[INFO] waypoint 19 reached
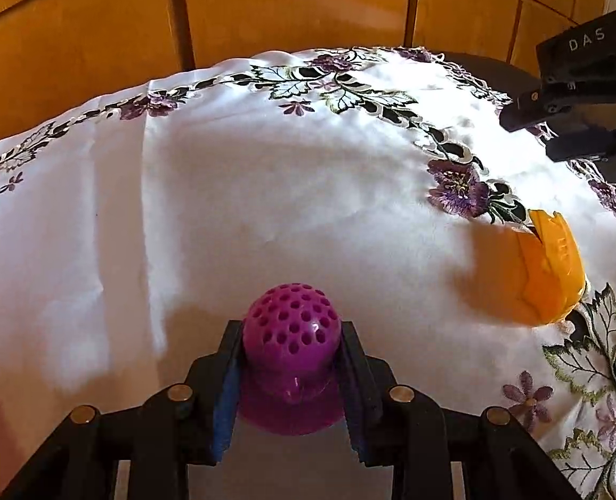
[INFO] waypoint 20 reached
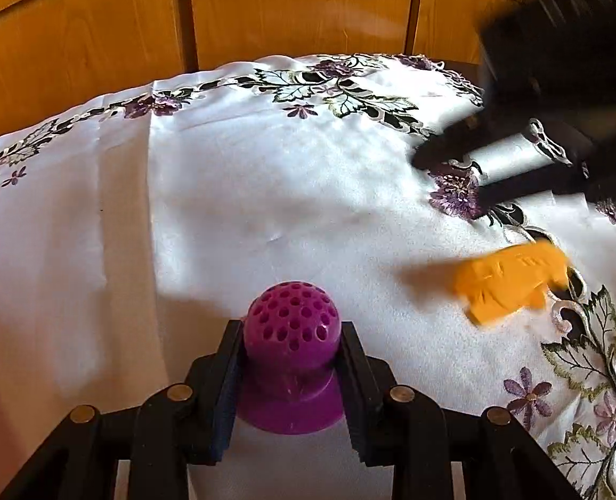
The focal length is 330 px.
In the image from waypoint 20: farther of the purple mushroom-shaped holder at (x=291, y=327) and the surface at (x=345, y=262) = surface at (x=345, y=262)
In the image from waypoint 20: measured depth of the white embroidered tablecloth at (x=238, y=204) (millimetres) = 180
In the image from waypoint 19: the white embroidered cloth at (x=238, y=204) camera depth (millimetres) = 179
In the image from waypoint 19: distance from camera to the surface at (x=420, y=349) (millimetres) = 127
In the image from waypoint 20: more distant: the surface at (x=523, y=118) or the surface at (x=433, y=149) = surface at (x=433, y=149)
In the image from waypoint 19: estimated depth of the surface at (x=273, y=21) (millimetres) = 373
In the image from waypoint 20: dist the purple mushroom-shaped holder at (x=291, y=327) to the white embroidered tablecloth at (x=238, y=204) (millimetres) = 102
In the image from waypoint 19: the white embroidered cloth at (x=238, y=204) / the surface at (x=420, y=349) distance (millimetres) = 120
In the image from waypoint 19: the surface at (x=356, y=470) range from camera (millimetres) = 94
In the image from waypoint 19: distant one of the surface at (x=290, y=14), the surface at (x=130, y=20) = surface at (x=290, y=14)
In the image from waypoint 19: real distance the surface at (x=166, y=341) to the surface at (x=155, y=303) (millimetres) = 20
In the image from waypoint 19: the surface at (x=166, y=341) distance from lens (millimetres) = 122
